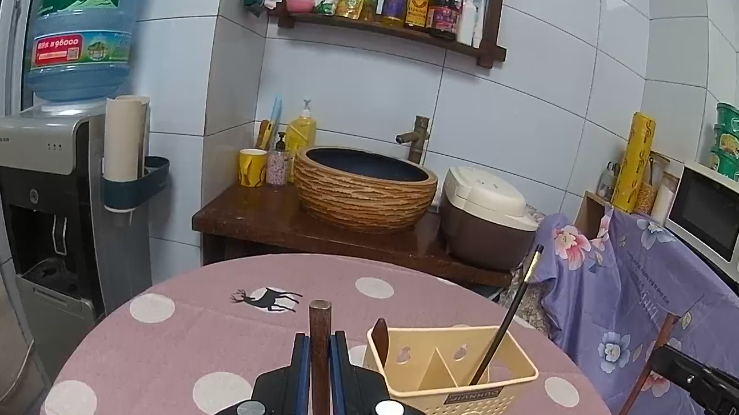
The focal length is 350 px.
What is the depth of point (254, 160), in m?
1.01
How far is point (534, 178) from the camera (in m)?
1.09
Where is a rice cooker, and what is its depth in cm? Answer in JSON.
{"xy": [489, 227], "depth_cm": 69.8}
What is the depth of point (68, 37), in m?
0.46
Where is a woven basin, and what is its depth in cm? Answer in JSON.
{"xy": [352, 188], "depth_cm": 76.2}
